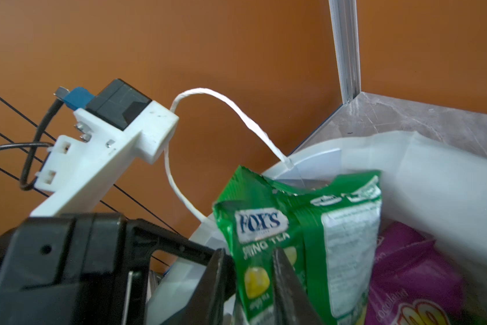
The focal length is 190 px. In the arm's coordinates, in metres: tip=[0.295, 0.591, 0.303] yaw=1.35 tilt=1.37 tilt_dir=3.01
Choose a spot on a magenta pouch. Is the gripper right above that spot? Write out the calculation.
Magenta pouch: pixel (406, 272)
Going straight down, the gripper lands at: (250, 258)
Offset right in the image: about 0.090 m
Offset up in the image: about 0.028 m (measured parallel to the ground, though from here the point appears below the landing spot)
Image right, in the arm's axes = (cos(yaw), sin(yaw)) = (cos(1.35), sin(1.35)) = (0.219, 0.976)
Image up, in the arm's axes = (-sin(yaw), cos(yaw)) = (-0.976, 0.219)
Move = offset right * image right + offset up * image up = 0.090 * (0.219, 0.976) + 0.028 * (-0.976, 0.219) = (-0.008, 0.094) m
Goal = tip + move = (0.295, 0.591) + (-0.008, 0.094) = (0.287, 0.685) m
Distance to move = sqrt((-0.008)^2 + 0.094^2) = 0.094 m
Lined up (within 0.02 m)? 0.094 >= 0.02, so no
